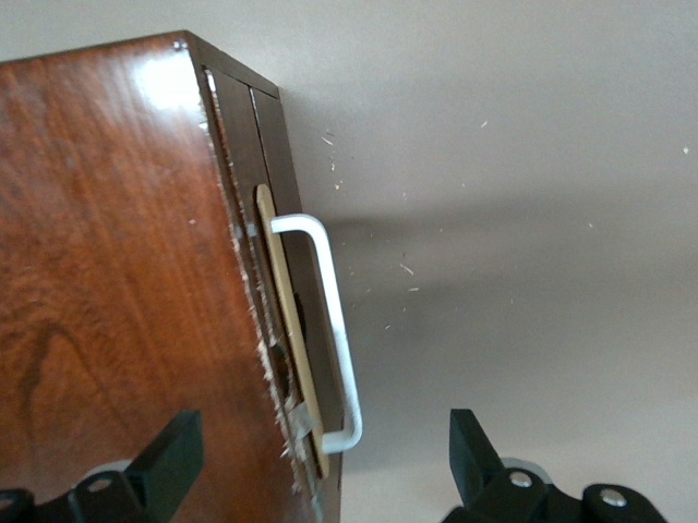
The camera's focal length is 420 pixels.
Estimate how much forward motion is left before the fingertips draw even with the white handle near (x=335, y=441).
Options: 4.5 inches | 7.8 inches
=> 4.5 inches
